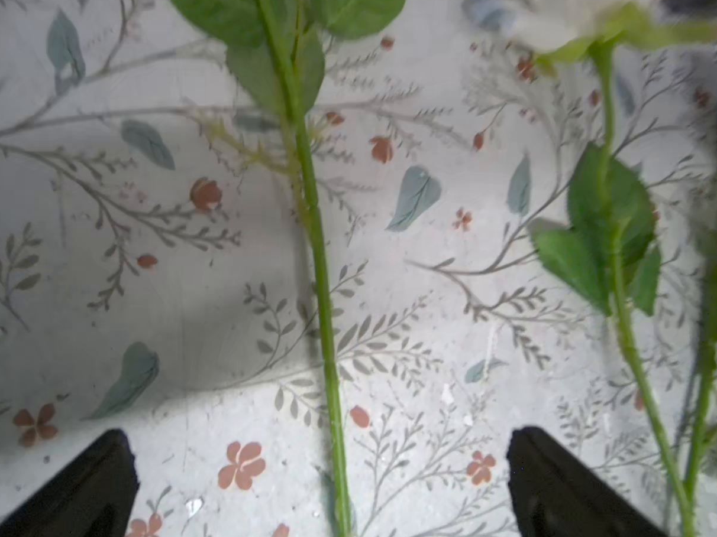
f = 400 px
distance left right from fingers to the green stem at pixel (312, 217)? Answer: 0.002 metres left
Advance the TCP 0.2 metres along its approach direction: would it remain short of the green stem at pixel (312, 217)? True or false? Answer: False
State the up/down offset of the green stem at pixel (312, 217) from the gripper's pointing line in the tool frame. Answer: 0.019 metres up
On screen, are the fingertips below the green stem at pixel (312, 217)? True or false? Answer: True
